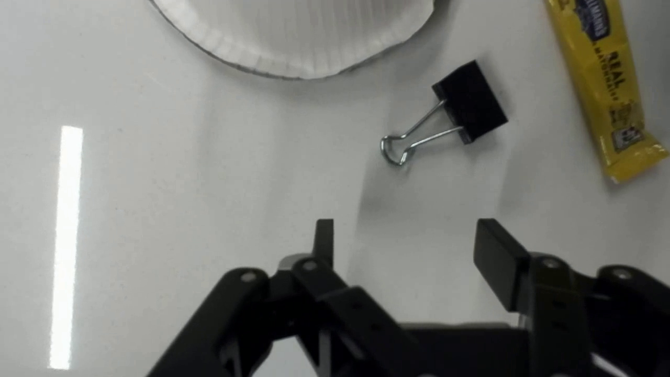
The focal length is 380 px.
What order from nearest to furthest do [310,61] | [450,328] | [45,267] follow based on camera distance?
[450,328] → [310,61] → [45,267]

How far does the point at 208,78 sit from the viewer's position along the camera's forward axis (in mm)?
178

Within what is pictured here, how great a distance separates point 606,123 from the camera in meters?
0.18

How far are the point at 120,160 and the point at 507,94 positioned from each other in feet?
0.62

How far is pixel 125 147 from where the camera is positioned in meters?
0.18

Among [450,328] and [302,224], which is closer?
[450,328]

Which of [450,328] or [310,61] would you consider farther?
[310,61]

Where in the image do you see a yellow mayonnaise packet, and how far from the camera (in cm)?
[601,94], 18.1 cm

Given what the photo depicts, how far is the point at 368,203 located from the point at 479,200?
5.7cm

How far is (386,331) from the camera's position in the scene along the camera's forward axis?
8.5 cm

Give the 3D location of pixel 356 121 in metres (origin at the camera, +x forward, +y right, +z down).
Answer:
(0.185, 0.009, -0.033)

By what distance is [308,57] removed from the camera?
16.7 cm

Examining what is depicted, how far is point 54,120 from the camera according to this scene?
178 mm

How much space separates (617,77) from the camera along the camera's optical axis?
0.18 metres

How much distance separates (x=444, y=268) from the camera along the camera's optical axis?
20.1cm

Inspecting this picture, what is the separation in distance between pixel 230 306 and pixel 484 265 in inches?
4.11

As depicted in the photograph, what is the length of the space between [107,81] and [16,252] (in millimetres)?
96

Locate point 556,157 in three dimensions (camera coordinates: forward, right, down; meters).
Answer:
(0.194, 0.110, -0.017)
